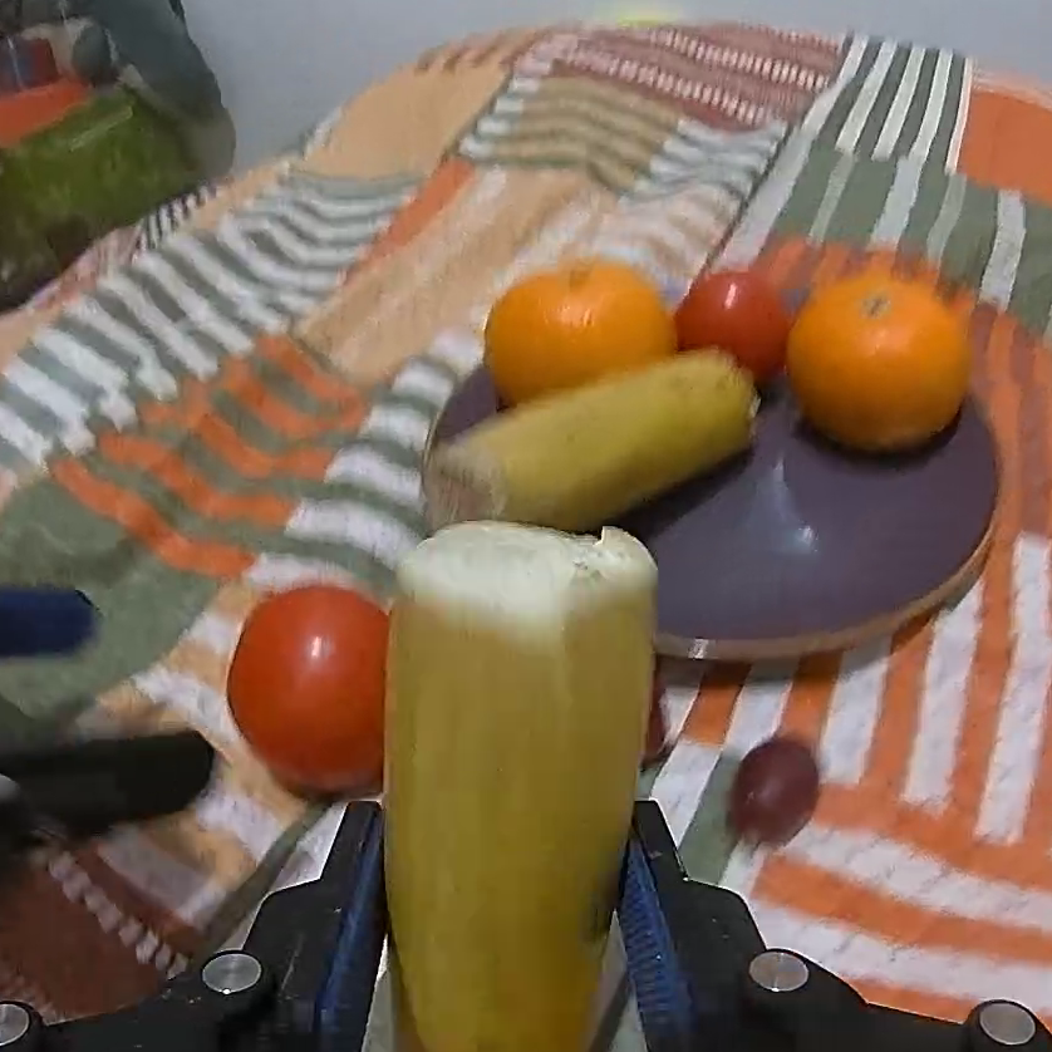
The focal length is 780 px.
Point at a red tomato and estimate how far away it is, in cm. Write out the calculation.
Pixel: (304, 687)
Opposite edges: (301, 790), (310, 585)
Apparent span = sqrt((310 - 301)^2 + (790 - 585)^2) = 205 px
Real span: about 4.9 cm
Distance from the camera = focal length * real span / apparent span = 780 * 4.9 / 205 = 18.6 cm
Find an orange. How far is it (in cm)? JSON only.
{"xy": [876, 348], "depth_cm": 20.8}
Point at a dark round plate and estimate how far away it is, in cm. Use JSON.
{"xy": [806, 546], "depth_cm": 21.2}
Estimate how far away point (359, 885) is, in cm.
9.5
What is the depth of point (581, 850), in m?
0.094
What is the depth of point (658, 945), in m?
0.083
